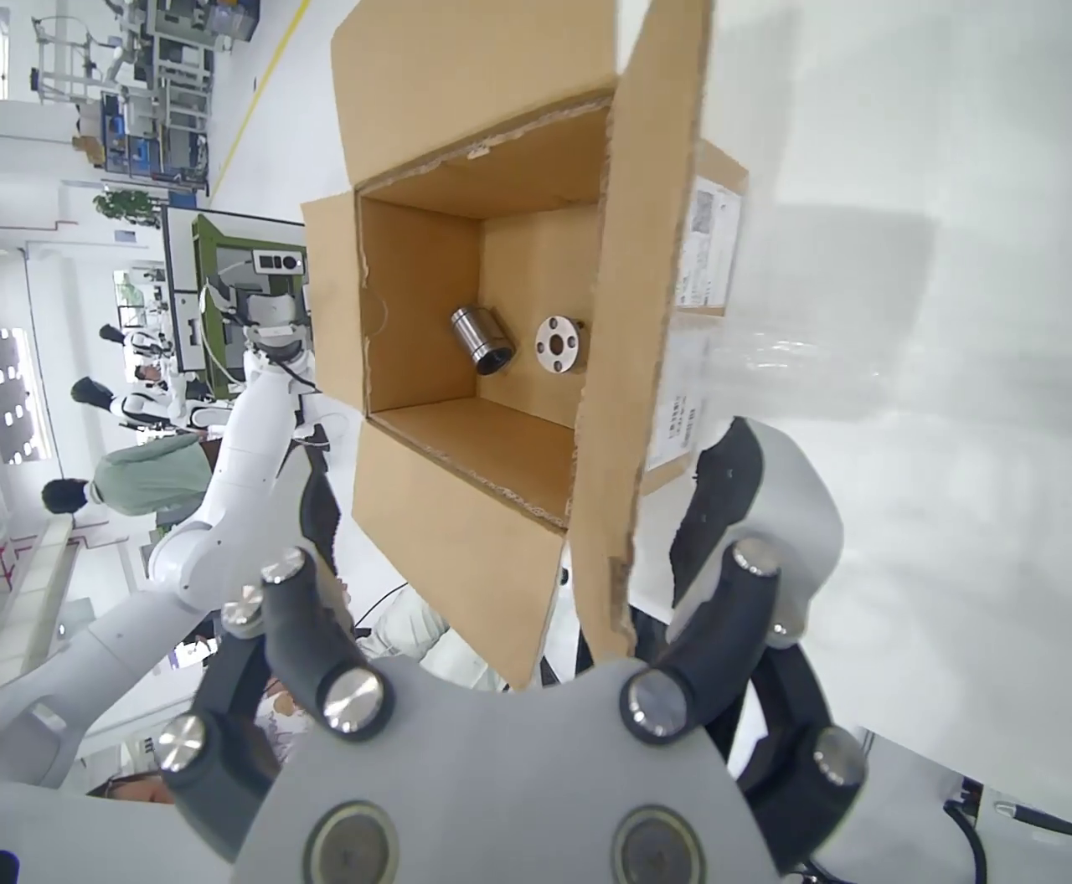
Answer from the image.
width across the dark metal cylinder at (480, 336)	5 cm
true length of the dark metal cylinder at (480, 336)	8 cm
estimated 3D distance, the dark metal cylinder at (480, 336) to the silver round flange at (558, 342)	9 cm
